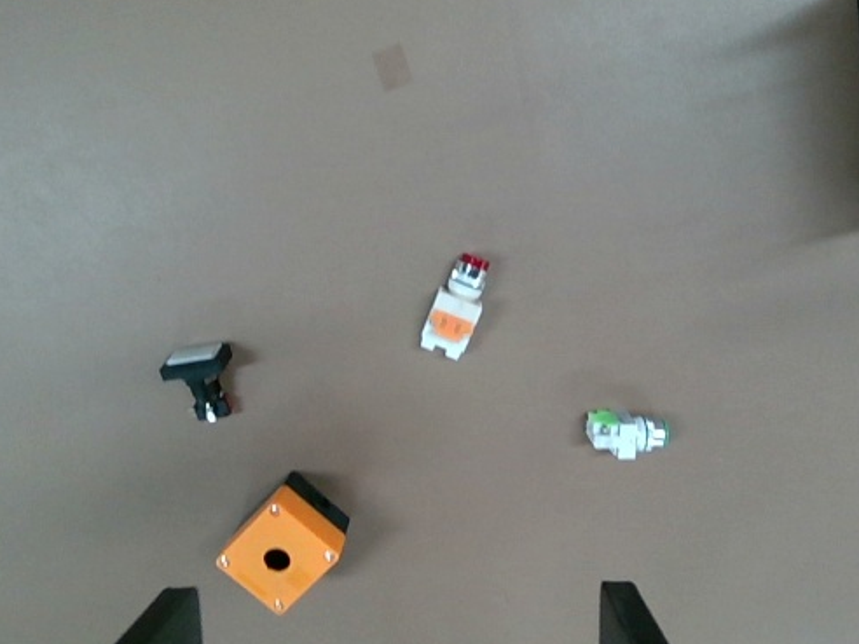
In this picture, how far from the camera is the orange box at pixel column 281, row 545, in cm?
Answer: 54.6 cm
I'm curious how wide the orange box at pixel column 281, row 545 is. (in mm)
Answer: 98 mm
